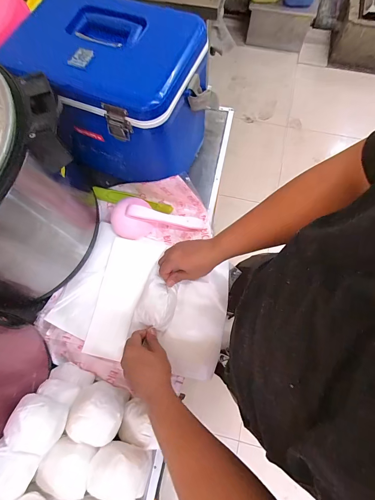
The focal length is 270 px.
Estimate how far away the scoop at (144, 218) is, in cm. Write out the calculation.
Opposite edges: (117, 202), (201, 230)
True span ≈ 19.5 cm
Apparent span = √((201 − 117)² + (230 − 202)²) = 89 px
Distance = focal length × true span / apparent span = 270 × 19.5 / 89 = 59.2 cm
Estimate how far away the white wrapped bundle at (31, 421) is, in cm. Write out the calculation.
Opposite edges: (47, 397), (22, 452)
True span ≈ 8.8 cm
Apparent span = √((47 − 22)² + (452 − 397)²) = 60 px
Distance = focal length × true span / apparent span = 270 × 8.8 / 60 = 39.6 cm
